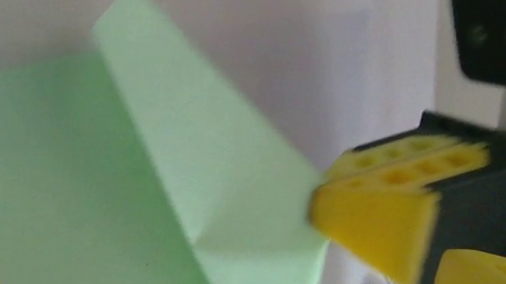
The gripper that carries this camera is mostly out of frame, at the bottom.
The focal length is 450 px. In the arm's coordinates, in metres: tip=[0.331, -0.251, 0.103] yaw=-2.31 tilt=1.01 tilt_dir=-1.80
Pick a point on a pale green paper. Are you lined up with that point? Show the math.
Pale green paper: pixel (238, 186)
Going straight down, the gripper lands at: (3, 215)
Gap right in the image: about 0.046 m
Gap up in the image: about 0.008 m
Image right, in the arm's axes = (cos(yaw), sin(yaw)) = (cos(-2.31), sin(-2.31)) = (-0.674, -0.739)
Image up, in the arm's axes = (-sin(yaw), cos(yaw)) = (0.739, -0.674)
Move = gap right * image right + gap up * image up = 0.046 * (-0.674, -0.739) + 0.008 * (0.739, -0.674) = (-0.025, -0.039) m
Goal = tip + move = (0.331, -0.251) + (-0.025, -0.039) = (0.306, -0.290) m
Distance to move = sqrt((-0.025)^2 + (-0.039)^2) = 0.046 m
Lined up (within 0.02 m)? 0.046 >= 0.02, so no
